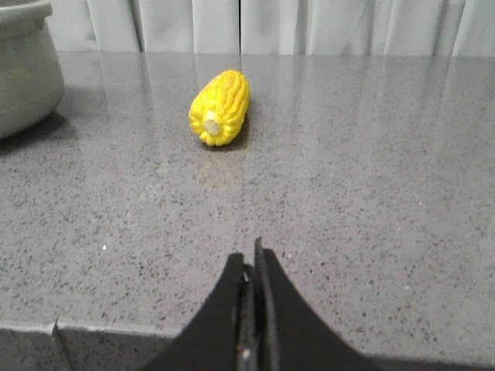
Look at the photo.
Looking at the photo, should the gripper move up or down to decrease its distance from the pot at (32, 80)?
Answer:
Up
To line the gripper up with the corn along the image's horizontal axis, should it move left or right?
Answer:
Left
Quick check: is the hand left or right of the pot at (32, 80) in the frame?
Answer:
Right
